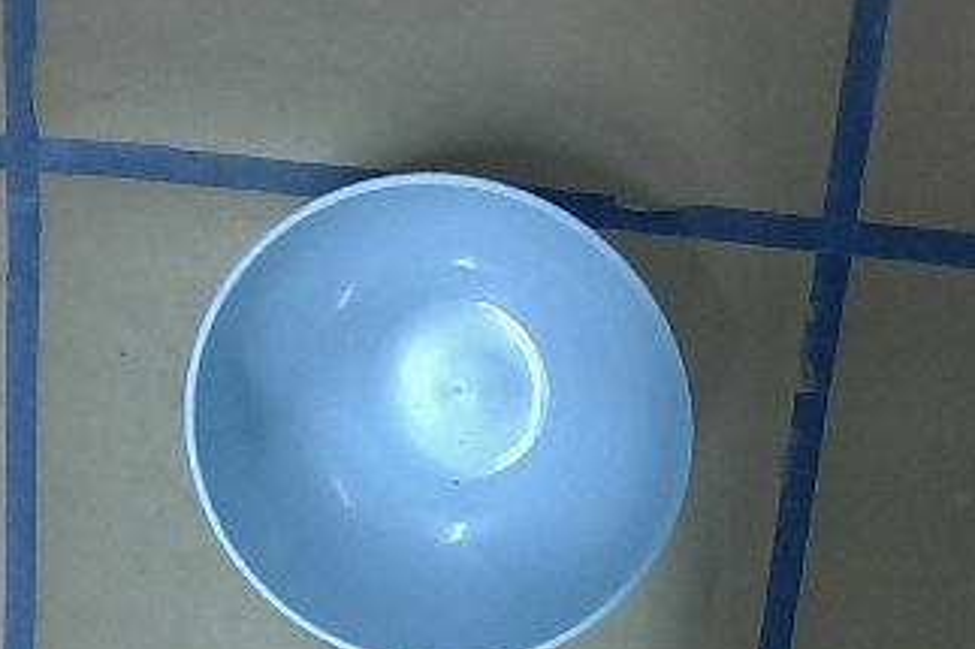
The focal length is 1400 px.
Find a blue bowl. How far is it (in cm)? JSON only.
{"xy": [442, 421], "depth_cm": 42.0}
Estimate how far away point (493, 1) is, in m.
0.397
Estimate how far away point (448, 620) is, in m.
0.397
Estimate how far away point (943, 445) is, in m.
0.417
